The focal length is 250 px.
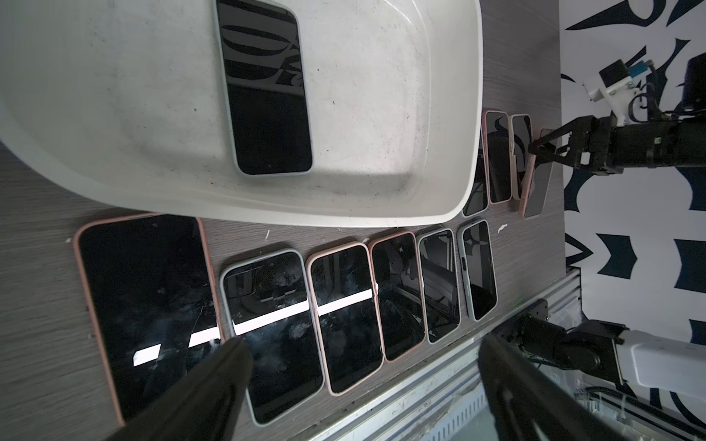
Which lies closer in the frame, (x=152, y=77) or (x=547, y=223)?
(x=152, y=77)

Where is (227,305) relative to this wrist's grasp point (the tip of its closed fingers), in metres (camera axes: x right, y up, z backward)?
(-0.116, -0.026, -0.125)

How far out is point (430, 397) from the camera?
14.11 inches

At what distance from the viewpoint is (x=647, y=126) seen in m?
0.312

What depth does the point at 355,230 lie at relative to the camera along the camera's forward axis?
0.951 feet

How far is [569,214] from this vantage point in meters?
0.641

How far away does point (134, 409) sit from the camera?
18.8 cm

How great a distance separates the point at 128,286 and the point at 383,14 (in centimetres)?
36.1

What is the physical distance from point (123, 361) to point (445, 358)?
0.380 meters

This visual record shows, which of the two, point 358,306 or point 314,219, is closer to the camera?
point 314,219

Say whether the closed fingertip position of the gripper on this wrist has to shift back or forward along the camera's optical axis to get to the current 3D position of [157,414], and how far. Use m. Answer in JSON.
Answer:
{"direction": "back", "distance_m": 0.033}

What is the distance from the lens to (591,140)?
0.339 meters

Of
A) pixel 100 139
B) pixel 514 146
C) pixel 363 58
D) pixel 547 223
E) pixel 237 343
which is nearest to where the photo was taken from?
pixel 237 343

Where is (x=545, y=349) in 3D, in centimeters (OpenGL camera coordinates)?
(33.0, -22.3, -43.1)

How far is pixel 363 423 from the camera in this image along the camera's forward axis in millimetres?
298

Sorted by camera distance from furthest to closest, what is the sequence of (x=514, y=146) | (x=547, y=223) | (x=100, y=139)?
(x=547, y=223) > (x=514, y=146) > (x=100, y=139)

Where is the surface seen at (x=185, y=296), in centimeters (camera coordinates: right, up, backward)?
(-14.1, -6.4, -20.3)

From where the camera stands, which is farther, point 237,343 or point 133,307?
point 133,307

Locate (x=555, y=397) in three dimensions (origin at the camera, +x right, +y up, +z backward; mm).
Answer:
(49, -43, -61)

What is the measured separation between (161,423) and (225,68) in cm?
23.6

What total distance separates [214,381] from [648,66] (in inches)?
33.02

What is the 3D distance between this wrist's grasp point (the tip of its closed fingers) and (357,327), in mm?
207

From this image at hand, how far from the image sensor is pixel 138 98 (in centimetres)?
18.5

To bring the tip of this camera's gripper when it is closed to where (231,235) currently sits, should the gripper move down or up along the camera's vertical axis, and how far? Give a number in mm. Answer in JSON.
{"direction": "up", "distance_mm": 33}

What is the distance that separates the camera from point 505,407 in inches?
3.14

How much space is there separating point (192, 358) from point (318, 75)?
0.274 m

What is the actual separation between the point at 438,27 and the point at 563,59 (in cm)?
52.6
